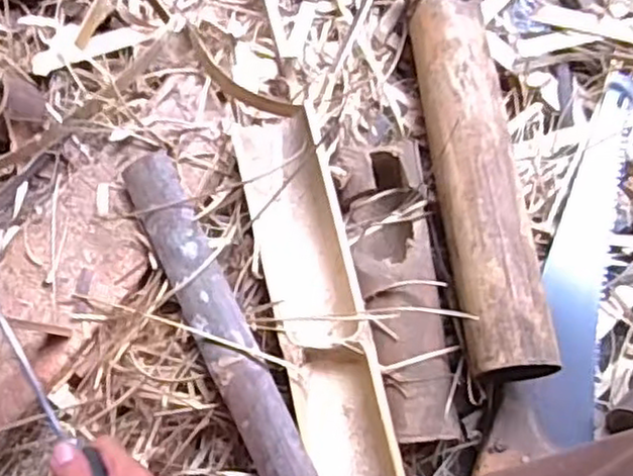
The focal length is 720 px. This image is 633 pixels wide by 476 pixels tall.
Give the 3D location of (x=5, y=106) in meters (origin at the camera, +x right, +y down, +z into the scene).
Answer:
(-0.321, -0.134, 0.739)

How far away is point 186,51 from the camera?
2.667ft

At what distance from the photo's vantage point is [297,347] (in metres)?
0.635

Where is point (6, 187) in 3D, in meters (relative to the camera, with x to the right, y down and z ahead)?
(-0.330, -0.053, 0.758)

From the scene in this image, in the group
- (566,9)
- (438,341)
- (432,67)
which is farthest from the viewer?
(566,9)

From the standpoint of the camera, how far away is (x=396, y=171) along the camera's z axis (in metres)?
0.725

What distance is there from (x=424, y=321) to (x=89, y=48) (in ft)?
1.562

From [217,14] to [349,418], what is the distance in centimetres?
48.3

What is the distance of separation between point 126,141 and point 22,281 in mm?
173

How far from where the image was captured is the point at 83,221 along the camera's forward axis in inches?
27.43

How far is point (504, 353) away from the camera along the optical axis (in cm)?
60.9

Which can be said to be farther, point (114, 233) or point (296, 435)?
point (114, 233)

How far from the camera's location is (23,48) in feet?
2.699

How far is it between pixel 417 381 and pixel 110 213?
335 millimetres

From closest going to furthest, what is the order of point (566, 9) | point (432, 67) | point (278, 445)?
point (278, 445)
point (432, 67)
point (566, 9)

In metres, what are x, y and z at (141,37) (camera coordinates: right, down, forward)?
(-0.194, -0.220, 0.810)

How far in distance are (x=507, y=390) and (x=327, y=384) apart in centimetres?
17.5

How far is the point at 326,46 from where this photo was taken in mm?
801

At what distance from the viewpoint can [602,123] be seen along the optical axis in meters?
0.772

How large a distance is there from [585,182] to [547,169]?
0.127 feet

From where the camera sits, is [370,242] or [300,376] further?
[370,242]

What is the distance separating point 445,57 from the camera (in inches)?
28.94
